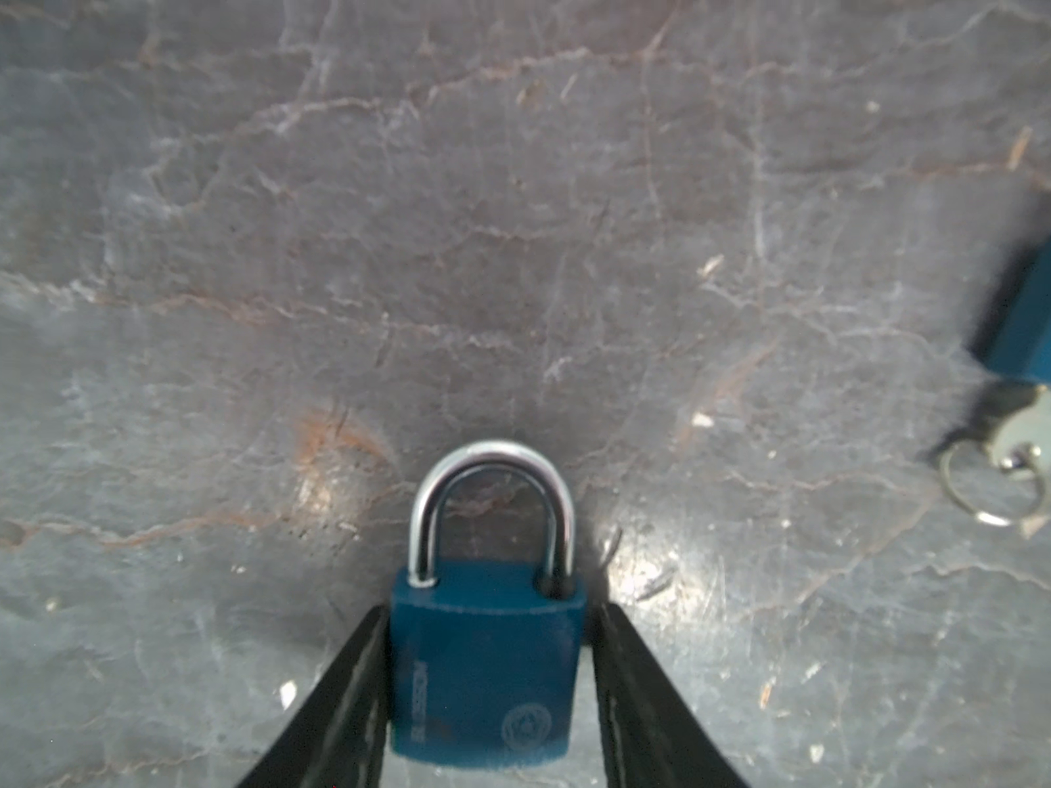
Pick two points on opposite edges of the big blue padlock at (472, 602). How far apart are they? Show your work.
Physical size ≈ 3.7 cm
Edges: (393, 593), (584, 615)
Size in the image = sqrt((584 - 393)^2 + (615 - 593)^2) = 192 px
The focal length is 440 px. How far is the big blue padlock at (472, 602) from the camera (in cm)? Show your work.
Distance = focal length * physical size / size in the image = 440 * 3.7 / 192 = 8.5 cm
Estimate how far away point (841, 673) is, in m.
0.102
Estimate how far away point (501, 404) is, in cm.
8.7
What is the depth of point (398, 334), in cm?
8.4
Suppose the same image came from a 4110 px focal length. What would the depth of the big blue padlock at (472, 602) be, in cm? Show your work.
Distance = focal length * physical size / size in the image = 4110 * 3.7 / 192 = 79.2 cm
